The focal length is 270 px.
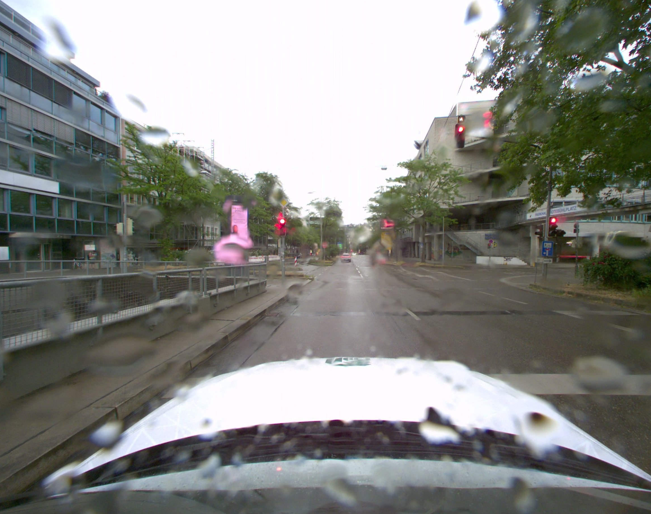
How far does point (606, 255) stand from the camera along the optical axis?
911 cm

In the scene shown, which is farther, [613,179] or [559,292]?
[613,179]

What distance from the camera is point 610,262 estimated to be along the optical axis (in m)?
9.06

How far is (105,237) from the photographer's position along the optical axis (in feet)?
94.3

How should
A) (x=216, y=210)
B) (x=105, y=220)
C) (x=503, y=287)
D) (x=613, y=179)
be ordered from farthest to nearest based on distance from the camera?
(x=216, y=210) → (x=105, y=220) → (x=613, y=179) → (x=503, y=287)

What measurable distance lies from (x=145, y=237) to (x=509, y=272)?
129ft

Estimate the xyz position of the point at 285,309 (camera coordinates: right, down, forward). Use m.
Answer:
(-1.10, 1.47, 7.98)

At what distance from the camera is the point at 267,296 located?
9.52 m

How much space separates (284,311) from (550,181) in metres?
14.4

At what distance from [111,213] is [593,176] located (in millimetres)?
39161

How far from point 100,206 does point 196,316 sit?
31.4 m

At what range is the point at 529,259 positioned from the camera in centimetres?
3327

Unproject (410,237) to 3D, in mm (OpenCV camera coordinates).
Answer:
(22830, -5023, 70700)

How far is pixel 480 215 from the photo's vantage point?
50.7 m

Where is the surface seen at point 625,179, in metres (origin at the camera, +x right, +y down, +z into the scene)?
(14.31, -3.61, 11.94)

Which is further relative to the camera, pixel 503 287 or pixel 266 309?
pixel 503 287

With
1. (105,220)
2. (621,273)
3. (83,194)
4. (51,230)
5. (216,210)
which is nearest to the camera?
(621,273)

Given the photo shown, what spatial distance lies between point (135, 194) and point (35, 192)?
6652mm

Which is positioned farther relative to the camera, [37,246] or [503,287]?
[37,246]

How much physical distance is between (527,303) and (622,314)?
2.09 meters

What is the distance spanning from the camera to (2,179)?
20.0 metres

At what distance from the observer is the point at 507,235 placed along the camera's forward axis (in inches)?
1400

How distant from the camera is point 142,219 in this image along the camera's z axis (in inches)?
1307
